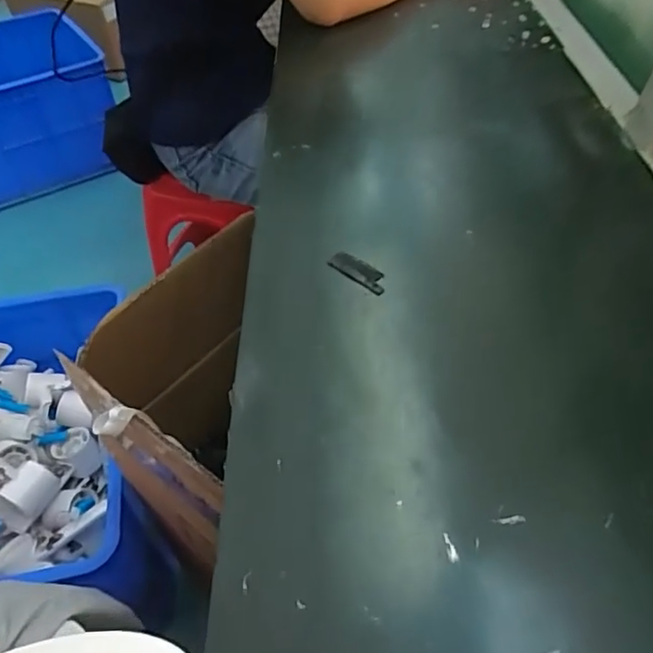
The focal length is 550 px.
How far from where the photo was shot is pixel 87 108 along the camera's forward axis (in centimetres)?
159.1

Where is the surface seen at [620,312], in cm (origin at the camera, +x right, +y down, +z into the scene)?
(19.3, -0.9, 36.1)

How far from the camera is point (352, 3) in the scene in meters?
0.710

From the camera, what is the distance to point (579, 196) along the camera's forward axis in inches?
16.69

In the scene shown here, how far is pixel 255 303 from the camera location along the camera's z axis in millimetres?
363

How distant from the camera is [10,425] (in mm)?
823

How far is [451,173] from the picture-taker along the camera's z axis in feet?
1.470

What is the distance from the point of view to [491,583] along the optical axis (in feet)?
0.762

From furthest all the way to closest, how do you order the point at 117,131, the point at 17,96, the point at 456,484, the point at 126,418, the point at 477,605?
the point at 17,96 > the point at 117,131 > the point at 126,418 > the point at 456,484 > the point at 477,605

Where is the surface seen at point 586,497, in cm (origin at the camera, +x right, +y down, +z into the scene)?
(12.2, 8.0, 25.6)

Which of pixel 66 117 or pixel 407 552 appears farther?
pixel 66 117

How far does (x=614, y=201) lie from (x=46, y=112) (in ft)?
5.347

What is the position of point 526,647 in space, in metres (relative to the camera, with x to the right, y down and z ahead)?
(0.079, 0.127, 0.216)

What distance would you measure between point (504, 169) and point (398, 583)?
33.0cm

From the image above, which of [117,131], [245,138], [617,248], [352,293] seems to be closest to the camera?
[352,293]

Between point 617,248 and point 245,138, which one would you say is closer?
point 617,248

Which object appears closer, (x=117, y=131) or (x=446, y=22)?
(x=446, y=22)

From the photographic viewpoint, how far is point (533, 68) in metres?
0.548

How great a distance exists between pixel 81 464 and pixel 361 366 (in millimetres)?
675

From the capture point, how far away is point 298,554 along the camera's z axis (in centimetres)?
24.4

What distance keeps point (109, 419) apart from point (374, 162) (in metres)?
0.312

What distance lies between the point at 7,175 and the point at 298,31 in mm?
1338
